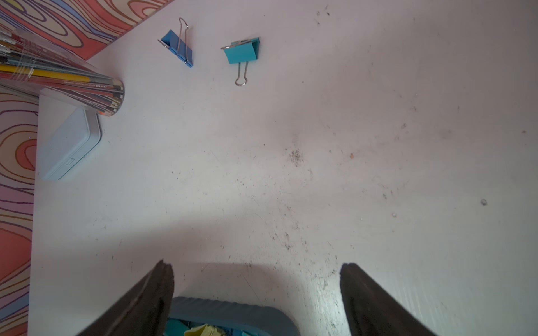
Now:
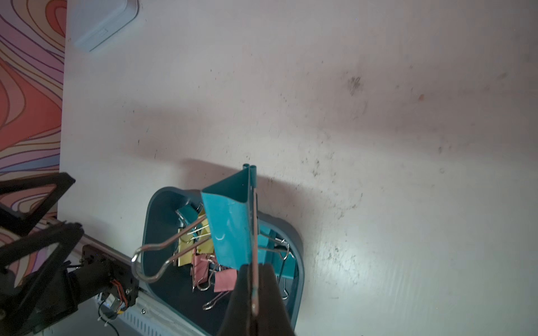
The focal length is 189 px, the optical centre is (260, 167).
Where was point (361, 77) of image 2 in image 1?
[299, 150]
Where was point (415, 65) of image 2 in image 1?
[338, 131]
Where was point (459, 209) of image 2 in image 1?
[424, 247]
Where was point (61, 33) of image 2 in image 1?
[31, 168]
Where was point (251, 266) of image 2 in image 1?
on the gripper
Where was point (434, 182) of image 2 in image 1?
[392, 227]
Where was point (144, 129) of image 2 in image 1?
[117, 243]
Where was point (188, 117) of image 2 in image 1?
[158, 221]
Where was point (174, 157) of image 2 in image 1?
[150, 265]
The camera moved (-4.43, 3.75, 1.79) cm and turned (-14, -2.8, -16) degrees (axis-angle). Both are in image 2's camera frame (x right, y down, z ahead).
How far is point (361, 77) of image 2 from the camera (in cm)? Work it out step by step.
In image 1: (299, 150)
Lens distortion: small
Without the rotation = (299, 150) rotated by (14, 2.8, 16) degrees = (321, 115)
Shift in x = 321 - 361 = -40 px
Pixels from centre = 321 - 260 = 61 px
Depth = (focal length · move right - pixels from centre · move ahead) / shift = (189 · (-4.43) - 61 · 1.79) / (-40) = (-837.27 - 109.19) / (-40) = -946.46 / (-40) = 23.7 cm
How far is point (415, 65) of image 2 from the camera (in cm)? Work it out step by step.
In image 1: (338, 131)
Lens distortion: small, but non-square pixels can throw off triangulation
Estimated depth ≈ 21.4 cm
